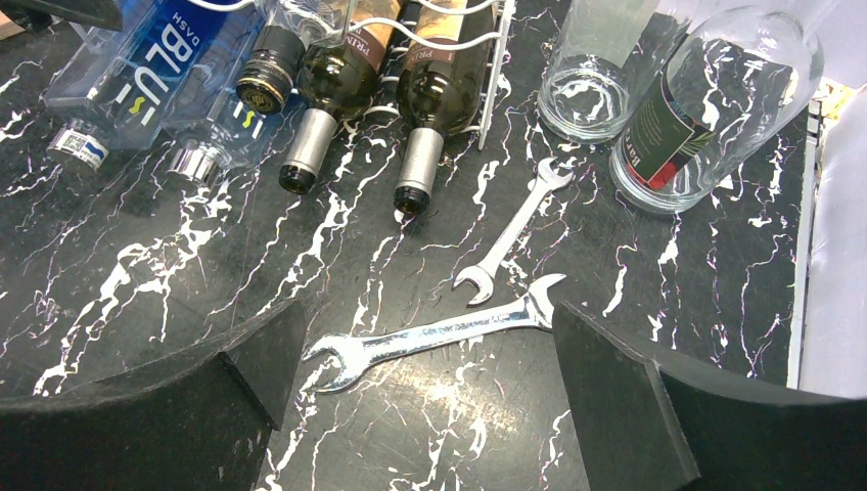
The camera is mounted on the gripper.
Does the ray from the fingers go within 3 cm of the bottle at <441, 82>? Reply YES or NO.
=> NO
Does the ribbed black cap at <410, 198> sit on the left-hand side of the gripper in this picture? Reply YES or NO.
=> YES
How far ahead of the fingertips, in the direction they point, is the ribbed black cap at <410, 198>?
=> 17.0 cm
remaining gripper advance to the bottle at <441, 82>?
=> 26.3 cm
